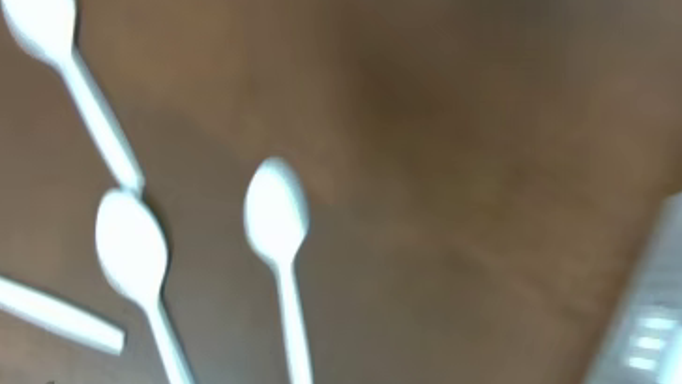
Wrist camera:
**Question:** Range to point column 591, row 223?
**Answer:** Close to 42.3 cm.

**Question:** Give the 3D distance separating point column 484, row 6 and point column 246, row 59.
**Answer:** About 17.4 cm apart.

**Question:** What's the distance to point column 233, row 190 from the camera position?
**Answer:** Roughly 40.2 cm from the viewpoint.

